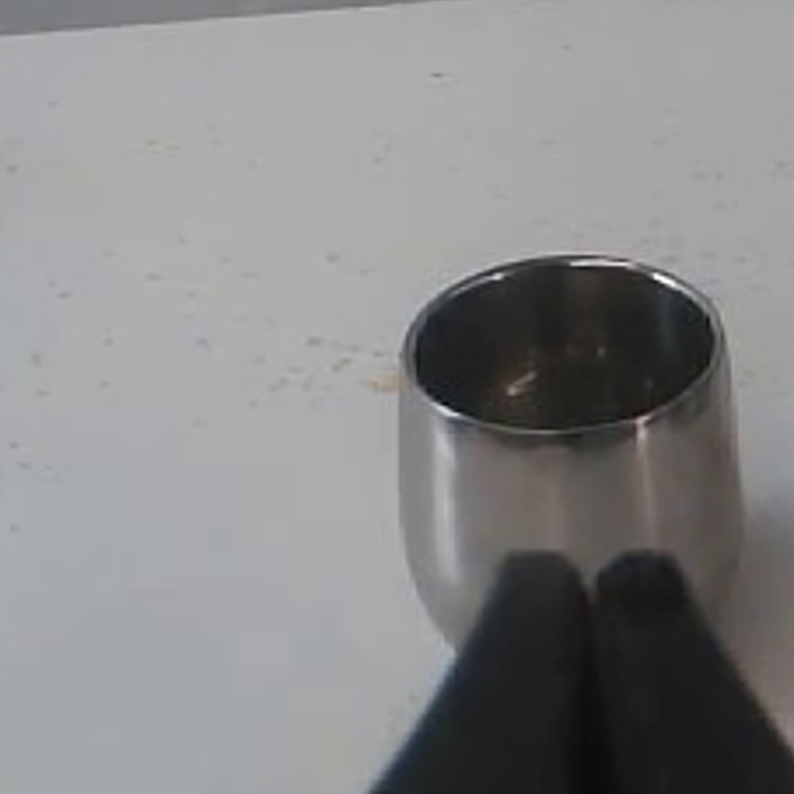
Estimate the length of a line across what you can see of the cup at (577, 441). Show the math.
True size: about 6.7 cm
Edge pixels: (399, 460), (733, 425)
Apparent size = sqrt((733 - 399)^2 + (460 - 425)^2) = 336 px
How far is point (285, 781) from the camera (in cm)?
35.0
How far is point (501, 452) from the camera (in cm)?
32.8
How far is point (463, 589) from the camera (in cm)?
34.7
